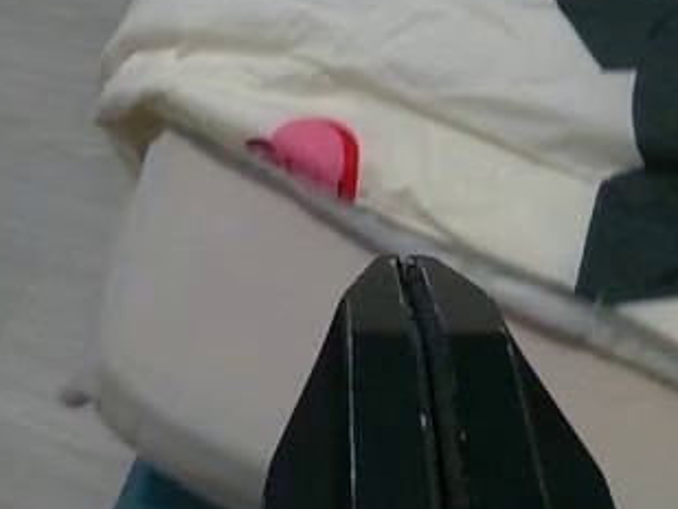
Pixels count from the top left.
Camera distance of the point at <224, 402> in cm? No need to be exact. Tell me briefly.
Maybe 43 centimetres.
Find the distance between the point at <382, 88> and the point at <457, 297>. (Unit: cm) No need to be exact. Tell me briefly.
Around 33 centimetres.
Determine whether the point at <119, 86> or the point at <457, 297> is closer to the camera. Tell me briefly.
The point at <457, 297> is closer.
Estimate the camera's range to the point at <624, 121>. (Unit: cm) No need to be exact. Tell me briefly.
Roughly 39 centimetres.
